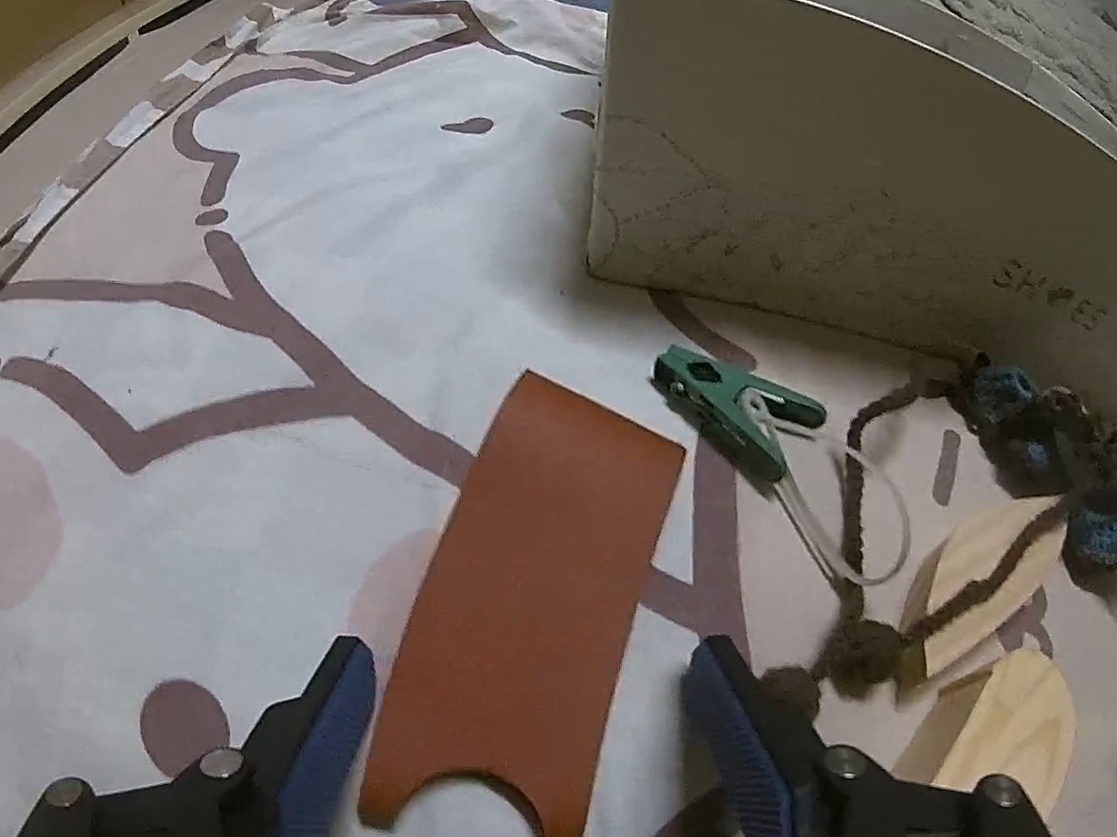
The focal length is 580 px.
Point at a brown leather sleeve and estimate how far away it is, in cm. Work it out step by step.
Location: (504, 676)
Endpoints: (420, 590), (625, 645)
Span in pixels = √((625 − 420)² + (645 − 590)²) = 212 px
Physical span ≈ 4.3 cm
Depth = focal length × physical span ÷ span in pixels = 580 × 4.3 ÷ 212 = 11.8 cm
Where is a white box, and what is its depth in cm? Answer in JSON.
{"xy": [814, 143], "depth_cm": 12.8}
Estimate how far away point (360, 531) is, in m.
0.133
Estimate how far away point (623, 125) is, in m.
0.141
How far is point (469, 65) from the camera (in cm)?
28.1
